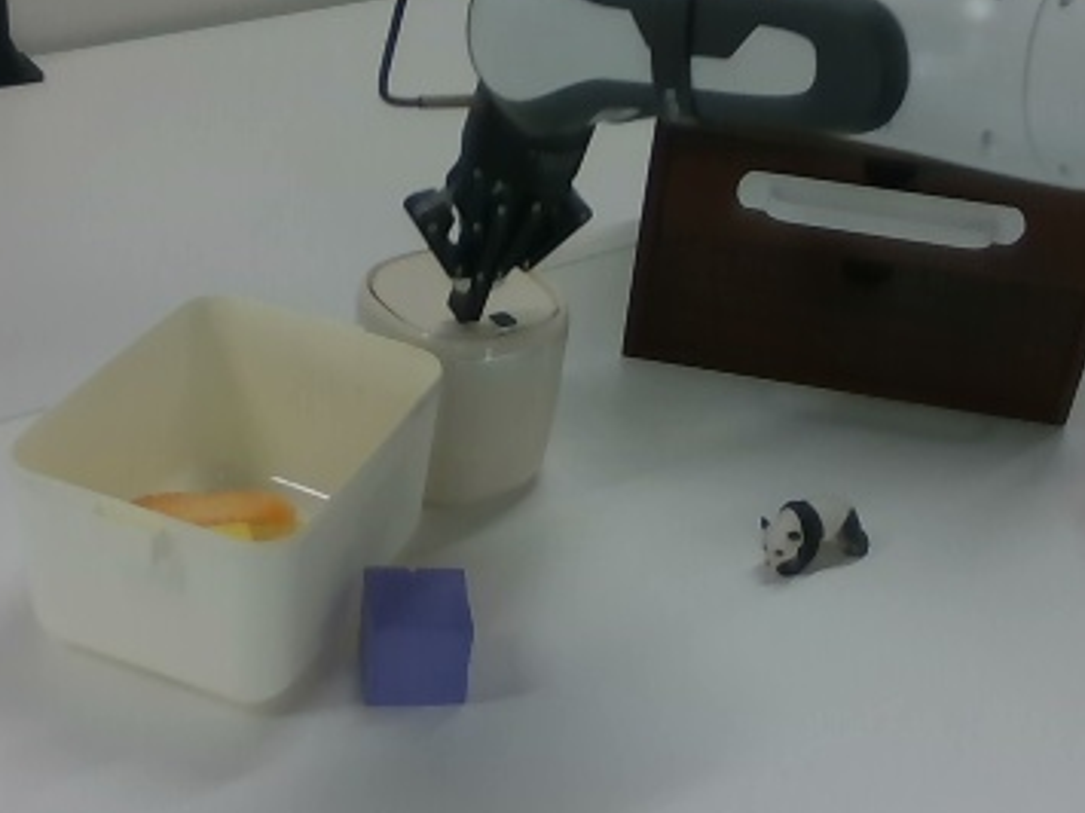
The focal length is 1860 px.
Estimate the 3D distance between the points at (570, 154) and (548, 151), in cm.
1.6
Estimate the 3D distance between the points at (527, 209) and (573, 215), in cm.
4.2
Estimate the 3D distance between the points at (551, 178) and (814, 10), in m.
0.328
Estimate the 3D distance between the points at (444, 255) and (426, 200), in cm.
3.9
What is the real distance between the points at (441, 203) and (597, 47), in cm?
26.6
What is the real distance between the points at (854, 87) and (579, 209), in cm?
39.7
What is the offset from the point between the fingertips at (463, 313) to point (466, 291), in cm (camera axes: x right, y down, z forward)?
0.3, -1.2, -2.4
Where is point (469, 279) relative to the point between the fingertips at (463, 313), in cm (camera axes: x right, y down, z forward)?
0.5, -1.9, -3.1
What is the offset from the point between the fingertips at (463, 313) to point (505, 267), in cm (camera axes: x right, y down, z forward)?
2.8, -2.6, -3.3
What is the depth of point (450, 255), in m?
1.140
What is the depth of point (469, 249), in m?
1.169
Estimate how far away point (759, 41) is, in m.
0.802
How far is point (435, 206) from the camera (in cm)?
111.4
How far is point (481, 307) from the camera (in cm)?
119.0
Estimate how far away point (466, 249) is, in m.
1.167
